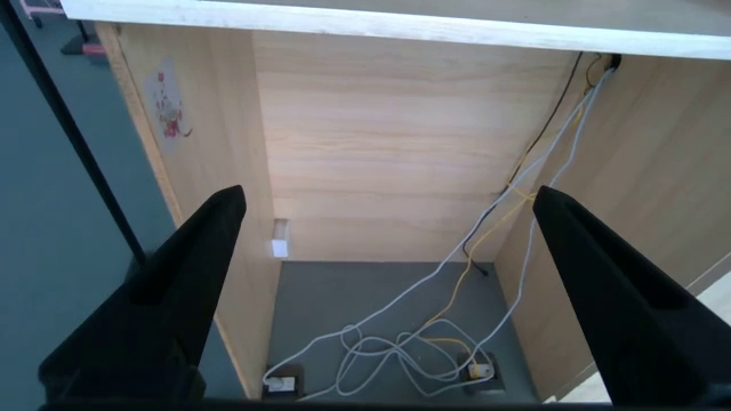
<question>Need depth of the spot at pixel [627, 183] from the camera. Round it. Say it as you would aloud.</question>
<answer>seventy-six centimetres</answer>
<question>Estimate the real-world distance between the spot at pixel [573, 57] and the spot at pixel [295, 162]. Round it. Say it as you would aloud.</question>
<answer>sixty-six centimetres</answer>
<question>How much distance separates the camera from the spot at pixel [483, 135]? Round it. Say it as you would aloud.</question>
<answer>ninety-four centimetres</answer>
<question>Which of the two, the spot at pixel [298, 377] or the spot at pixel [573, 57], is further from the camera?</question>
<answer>the spot at pixel [298, 377]</answer>
